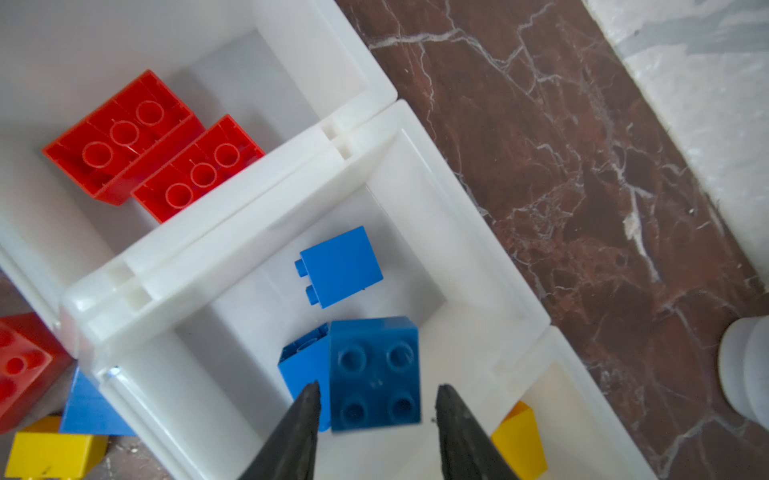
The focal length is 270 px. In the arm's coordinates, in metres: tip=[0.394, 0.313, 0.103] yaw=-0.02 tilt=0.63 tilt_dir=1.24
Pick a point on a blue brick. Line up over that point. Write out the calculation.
Blue brick: pixel (92, 417)
Where the gripper would land: (371, 396)
Offset right in the picture ≈ -0.128 m
Offset up in the picture ≈ -0.028 m
Picture right, in the arm's axes = (cos(yaw), sin(yaw)) = (cos(-0.02), sin(-0.02)) = (1.000, -0.020)
Picture up, in the arm's axes = (-sin(yaw), cos(yaw)) = (0.020, 1.000)
Move = offset right * picture right + offset up * picture up = -0.128 * (1.000, -0.020) + (-0.028) * (0.020, 1.000) = (-0.129, -0.025) m
New position = tip + move = (0.394, 0.313) + (-0.129, -0.025) = (0.265, 0.288) m
Distance to move = sqrt((-0.129)^2 + (-0.025)^2) = 0.131 m
Lined up already (within 0.02 m)? 0.131 >= 0.02, so no
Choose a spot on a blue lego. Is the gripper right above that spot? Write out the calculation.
Blue lego: pixel (340, 264)
Where the gripper would land: (371, 396)
Offset right in the picture ≈ -0.006 m
Offset up in the picture ≈ 0.045 m
Picture right, in the arm's axes = (cos(yaw), sin(yaw)) = (cos(-0.02), sin(-0.02)) = (1.000, -0.020)
Picture up, in the arm's axes = (-sin(yaw), cos(yaw)) = (0.020, 1.000)
Move = offset right * picture right + offset up * picture up = -0.006 * (1.000, -0.020) + 0.045 * (0.020, 1.000) = (-0.005, 0.045) m
New position = tip + move = (0.394, 0.313) + (-0.005, 0.045) = (0.389, 0.358) m
Distance to move = sqrt((-0.005)^2 + 0.045^2) = 0.045 m
Lined up (within 0.02 m)? 0.045 >= 0.02, so no
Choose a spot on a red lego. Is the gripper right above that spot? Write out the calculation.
Red lego: pixel (140, 129)
Where the gripper would land: (371, 396)
Offset right in the picture ≈ -0.113 m
Offset up in the picture ≈ 0.114 m
Picture right, in the arm's axes = (cos(yaw), sin(yaw)) = (cos(-0.02), sin(-0.02)) = (1.000, -0.020)
Picture up, in the arm's axes = (-sin(yaw), cos(yaw)) = (0.020, 1.000)
Move = offset right * picture right + offset up * picture up = -0.113 * (1.000, -0.020) + 0.114 * (0.020, 1.000) = (-0.111, 0.116) m
New position = tip + move = (0.394, 0.313) + (-0.111, 0.116) = (0.283, 0.429) m
Distance to move = sqrt((-0.111)^2 + 0.116^2) = 0.161 m
Lined up (within 0.02 m)? 0.161 >= 0.02, so no
